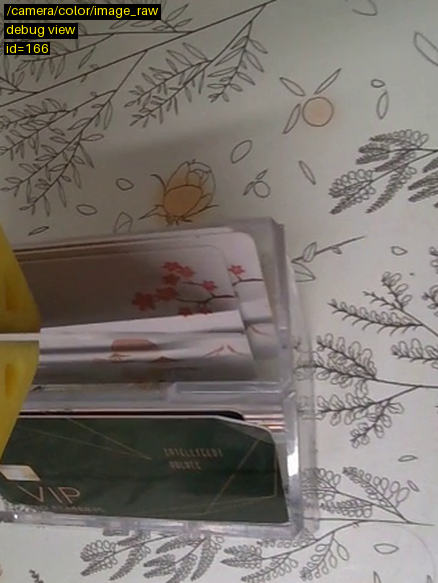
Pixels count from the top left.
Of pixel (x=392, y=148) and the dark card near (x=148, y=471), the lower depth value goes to the dark card near (x=148, y=471).
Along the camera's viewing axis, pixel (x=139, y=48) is 17.6 cm out.
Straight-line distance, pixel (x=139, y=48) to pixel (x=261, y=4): 4.2 cm.
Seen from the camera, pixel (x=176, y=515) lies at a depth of 14.9 cm.
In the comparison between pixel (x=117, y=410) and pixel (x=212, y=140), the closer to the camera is pixel (x=117, y=410).
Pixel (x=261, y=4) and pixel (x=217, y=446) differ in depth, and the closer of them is pixel (x=217, y=446).
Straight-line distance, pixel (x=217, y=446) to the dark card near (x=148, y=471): 2.4 cm.
